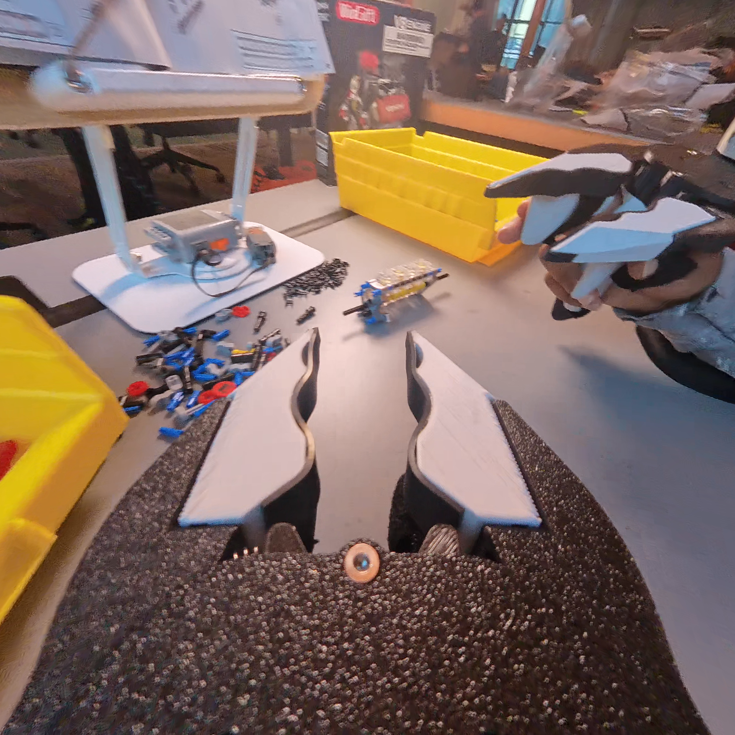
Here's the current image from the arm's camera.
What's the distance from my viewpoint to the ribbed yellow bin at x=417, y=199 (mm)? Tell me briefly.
From the viewpoint of this photo, the ribbed yellow bin at x=417, y=199 is 426 millimetres away.
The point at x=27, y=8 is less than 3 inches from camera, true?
no
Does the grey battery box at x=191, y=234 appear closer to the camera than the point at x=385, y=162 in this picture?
yes
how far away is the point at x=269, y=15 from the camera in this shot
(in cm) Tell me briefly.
The point at x=269, y=15 sits 26.3 centimetres from the camera.
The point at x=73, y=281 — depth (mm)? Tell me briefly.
Relative to the camera, the point at x=73, y=281 sits at a depth of 308 millimetres.
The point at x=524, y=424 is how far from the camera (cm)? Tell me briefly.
The depth of the point at x=524, y=424 is 8.6 centimetres.
